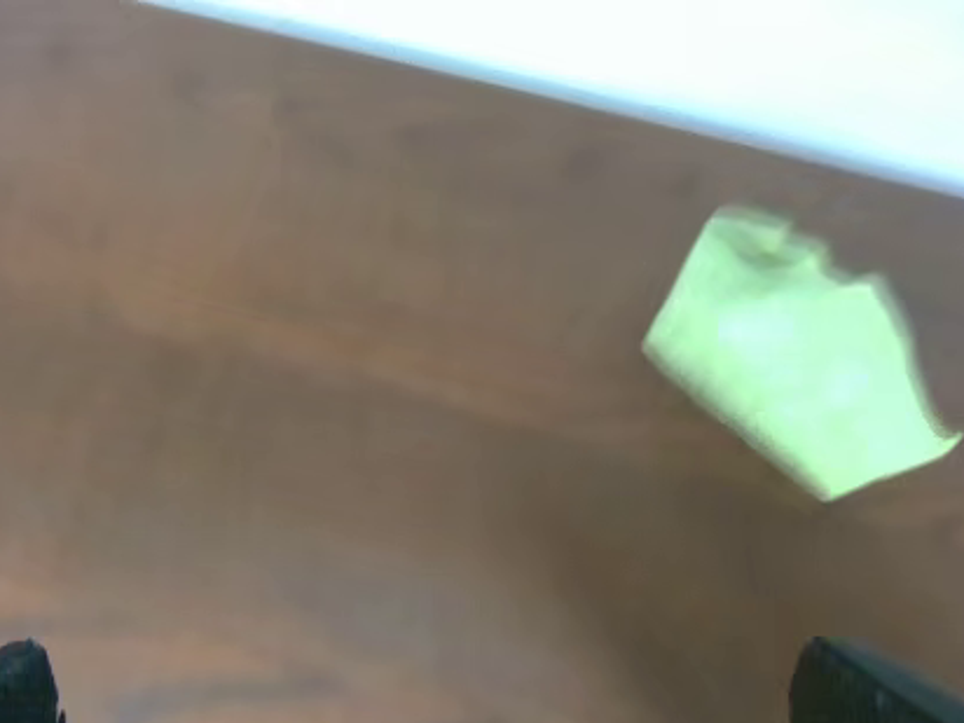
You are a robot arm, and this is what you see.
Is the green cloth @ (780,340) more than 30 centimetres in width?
no
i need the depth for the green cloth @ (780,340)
approximately 49.4 centimetres
